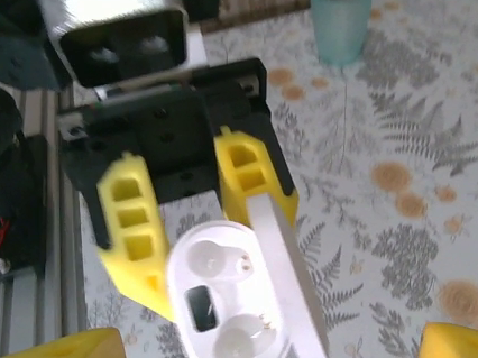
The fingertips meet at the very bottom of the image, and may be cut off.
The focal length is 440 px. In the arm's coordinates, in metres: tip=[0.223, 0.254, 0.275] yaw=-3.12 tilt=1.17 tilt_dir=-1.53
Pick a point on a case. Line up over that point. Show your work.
Case: at (231, 317)
Going straight down, the gripper lands: below the image
Gap right in the image ≈ -0.016 m
Gap up in the image ≈ 0.031 m
Image right, in the arm's axes = (cos(yaw), sin(yaw)) = (cos(-3.12), sin(-3.12)) = (-1.000, -0.022)
Image up, in the arm's axes = (-sin(yaw), cos(yaw)) = (0.022, -1.000)
Move = gap right * image right + gap up * image up = -0.016 * (-1.000, -0.022) + 0.031 * (0.022, -1.000) = (0.017, -0.031) m
Target = tip + move = (0.223, 0.254) + (0.017, -0.031) = (0.240, 0.223) m
Length of the move = sqrt(0.017^2 + (-0.031)^2) = 0.035 m
Lined up to begin with (within 0.02 m)? 0.035 >= 0.02, so no
